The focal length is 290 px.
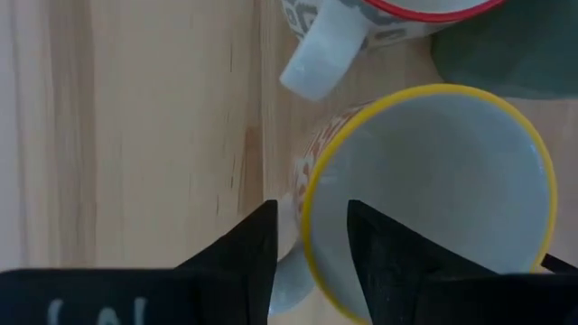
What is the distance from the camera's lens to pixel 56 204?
21.7 cm

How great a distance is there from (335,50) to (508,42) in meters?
0.104

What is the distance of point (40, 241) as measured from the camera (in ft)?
0.720

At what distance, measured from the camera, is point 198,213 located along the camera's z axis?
23.2cm

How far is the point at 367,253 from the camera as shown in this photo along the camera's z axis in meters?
0.087

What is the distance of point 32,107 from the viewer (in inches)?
8.06

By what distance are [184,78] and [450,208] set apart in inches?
7.53

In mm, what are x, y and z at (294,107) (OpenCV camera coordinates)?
(2, -36, 186)

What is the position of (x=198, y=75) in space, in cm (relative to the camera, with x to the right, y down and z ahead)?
(-6.9, -6.6, 21.6)

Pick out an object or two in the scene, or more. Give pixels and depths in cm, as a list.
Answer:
- yellow-rimmed mug (424, 189): 14.2 cm

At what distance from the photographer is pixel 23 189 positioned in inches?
8.35

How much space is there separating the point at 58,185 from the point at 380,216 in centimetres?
23.6

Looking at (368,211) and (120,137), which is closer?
(368,211)

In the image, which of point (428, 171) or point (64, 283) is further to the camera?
point (428, 171)

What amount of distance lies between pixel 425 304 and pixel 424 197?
0.307ft

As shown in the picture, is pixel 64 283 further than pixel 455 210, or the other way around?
pixel 455 210

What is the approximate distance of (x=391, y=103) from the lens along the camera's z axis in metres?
0.088

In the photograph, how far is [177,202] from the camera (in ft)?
0.749
